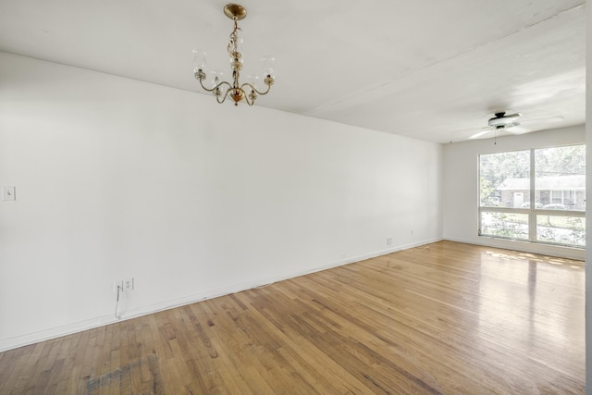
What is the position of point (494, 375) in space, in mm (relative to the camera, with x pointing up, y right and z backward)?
(-1327, 1483, -1788)

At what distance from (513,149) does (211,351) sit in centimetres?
697

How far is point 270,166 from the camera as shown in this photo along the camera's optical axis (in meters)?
3.62

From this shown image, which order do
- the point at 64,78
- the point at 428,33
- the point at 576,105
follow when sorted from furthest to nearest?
the point at 576,105
the point at 64,78
the point at 428,33

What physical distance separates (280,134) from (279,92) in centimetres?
79

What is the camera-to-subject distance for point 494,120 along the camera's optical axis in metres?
3.82

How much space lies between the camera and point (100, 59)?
88.7 inches

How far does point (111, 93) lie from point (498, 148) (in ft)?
24.2

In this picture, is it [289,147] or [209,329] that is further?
[289,147]

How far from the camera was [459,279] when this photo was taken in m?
3.67

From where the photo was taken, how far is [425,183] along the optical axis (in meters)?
6.14

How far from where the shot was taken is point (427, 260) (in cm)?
471

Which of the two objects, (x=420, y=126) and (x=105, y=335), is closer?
(x=105, y=335)

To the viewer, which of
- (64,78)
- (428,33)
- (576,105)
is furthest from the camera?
(576,105)

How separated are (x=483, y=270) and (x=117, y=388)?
5.06 meters

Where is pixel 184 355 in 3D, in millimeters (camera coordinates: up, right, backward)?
(-1344, -947, -2033)

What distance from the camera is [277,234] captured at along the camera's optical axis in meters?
3.71

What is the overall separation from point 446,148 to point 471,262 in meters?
3.34

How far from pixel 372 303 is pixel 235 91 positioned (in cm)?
277

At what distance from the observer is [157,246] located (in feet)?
9.15

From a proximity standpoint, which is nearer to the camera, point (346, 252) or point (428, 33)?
point (428, 33)

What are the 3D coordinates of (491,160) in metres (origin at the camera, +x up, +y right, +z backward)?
(0.90, 4.76, -5.83)

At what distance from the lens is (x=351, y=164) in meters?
4.60
